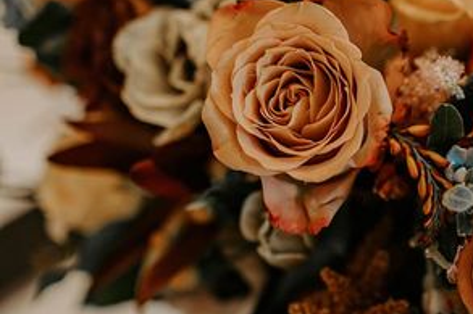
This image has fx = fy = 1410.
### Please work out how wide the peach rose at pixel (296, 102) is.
around 6 cm

